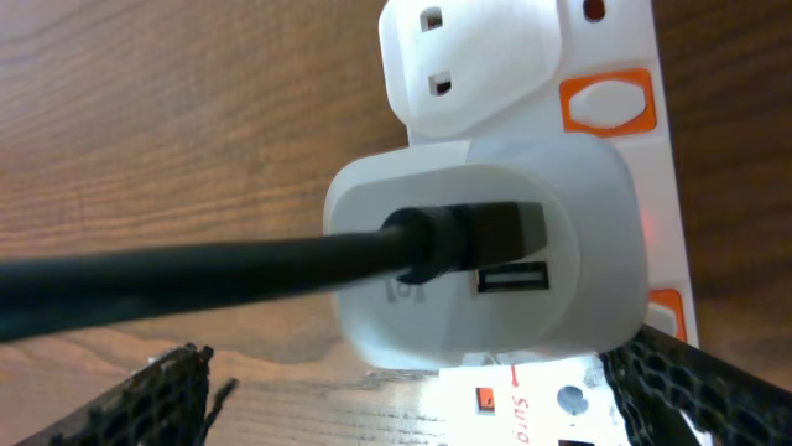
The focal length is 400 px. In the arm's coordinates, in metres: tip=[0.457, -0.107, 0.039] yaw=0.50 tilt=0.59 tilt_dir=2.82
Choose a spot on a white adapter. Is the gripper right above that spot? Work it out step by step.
White adapter: at (551, 309)
Going straight down, the gripper lands at: (391, 368)
Error right in the image ≈ 0.036 m
Error up in the image ≈ 0.019 m
Image right, in the arm's axes = (cos(yaw), sin(yaw)) = (cos(0.50), sin(0.50)) = (0.878, 0.479)
Image up, in the arm's axes = (-sin(yaw), cos(yaw)) = (-0.479, 0.878)
Move = error right × image right + error up × image up = 0.036 × (0.878, 0.479) + 0.019 × (-0.479, 0.878) = (0.023, 0.034) m
New position = tip + move = (0.457, -0.107) + (0.023, 0.034) = (0.480, -0.073) m
Length of the move = √(0.023² + 0.034²) = 0.041 m
Lined up (within 0.02 m)? 0.041 ≥ 0.02, so no
